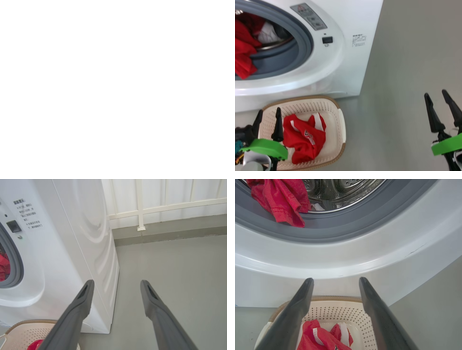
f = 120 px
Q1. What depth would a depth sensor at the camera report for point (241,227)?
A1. 6.9 inches

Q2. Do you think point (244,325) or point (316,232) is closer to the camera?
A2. point (316,232)

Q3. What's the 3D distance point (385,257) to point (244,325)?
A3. 18.2 inches

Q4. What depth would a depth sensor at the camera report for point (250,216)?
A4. 6.7 inches

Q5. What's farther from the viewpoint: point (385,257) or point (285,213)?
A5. point (385,257)

